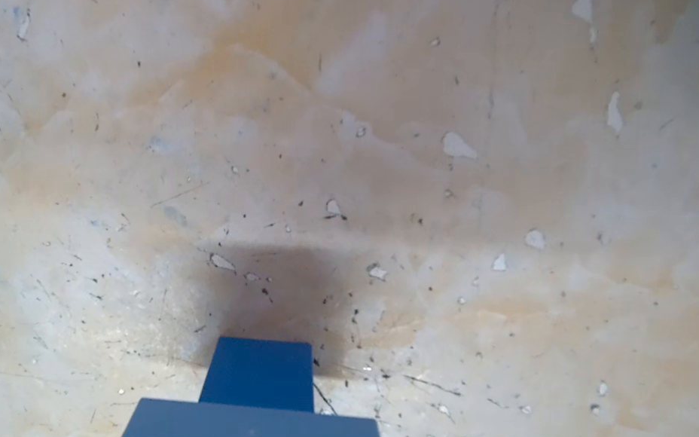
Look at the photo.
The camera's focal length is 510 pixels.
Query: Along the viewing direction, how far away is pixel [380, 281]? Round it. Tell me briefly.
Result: The distance from the camera to pixel [380, 281] is 17 cm.
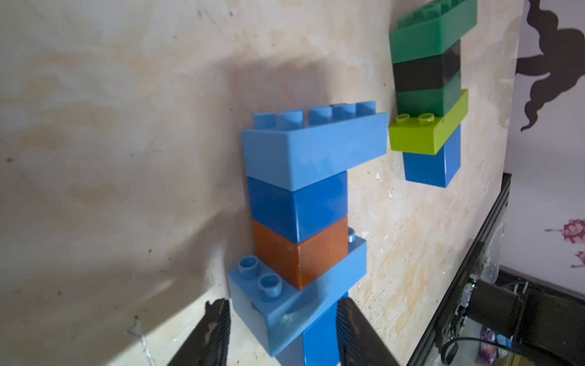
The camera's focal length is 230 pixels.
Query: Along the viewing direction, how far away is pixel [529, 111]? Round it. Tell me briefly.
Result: The distance from the camera to pixel [529, 111] is 50 cm.
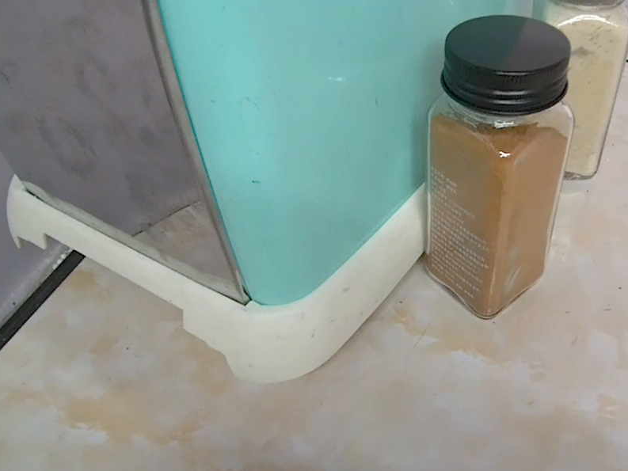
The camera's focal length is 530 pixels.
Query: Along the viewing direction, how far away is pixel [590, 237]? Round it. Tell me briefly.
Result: The distance from the camera to pixel [590, 237] is 24 cm.
